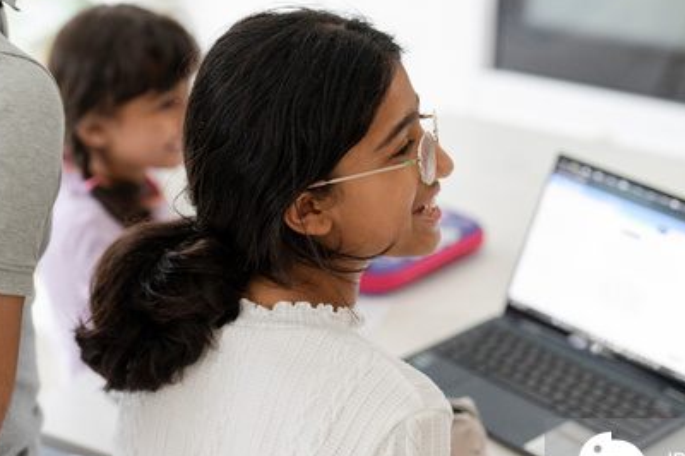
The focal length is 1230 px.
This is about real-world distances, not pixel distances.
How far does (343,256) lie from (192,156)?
0.18 meters

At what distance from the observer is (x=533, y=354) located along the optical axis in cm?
171

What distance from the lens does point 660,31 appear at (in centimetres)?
369

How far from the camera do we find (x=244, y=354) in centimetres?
117

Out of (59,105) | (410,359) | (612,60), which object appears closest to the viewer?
(59,105)

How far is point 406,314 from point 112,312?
2.16 feet

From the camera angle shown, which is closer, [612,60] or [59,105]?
[59,105]

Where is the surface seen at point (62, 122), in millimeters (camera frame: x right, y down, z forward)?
(-248, -93, 1078)

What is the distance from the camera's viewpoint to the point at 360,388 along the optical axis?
1125mm

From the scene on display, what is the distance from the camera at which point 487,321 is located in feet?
5.89

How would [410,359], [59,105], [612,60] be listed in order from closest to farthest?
[59,105] < [410,359] < [612,60]

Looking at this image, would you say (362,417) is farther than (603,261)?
No

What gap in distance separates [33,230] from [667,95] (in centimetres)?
299

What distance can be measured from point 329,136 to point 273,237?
116mm

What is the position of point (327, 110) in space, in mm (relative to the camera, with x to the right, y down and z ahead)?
(-14, -109, 1141)

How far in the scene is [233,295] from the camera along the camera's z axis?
1.20 m

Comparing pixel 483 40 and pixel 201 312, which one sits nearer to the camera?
pixel 201 312

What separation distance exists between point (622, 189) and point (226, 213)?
2.28 ft

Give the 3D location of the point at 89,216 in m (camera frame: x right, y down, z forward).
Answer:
(-0.37, -0.02, 1.81)

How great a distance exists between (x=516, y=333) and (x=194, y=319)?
2.30ft

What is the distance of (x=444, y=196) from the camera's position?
7.21ft

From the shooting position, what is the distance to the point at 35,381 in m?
1.34

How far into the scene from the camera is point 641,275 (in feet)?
5.46
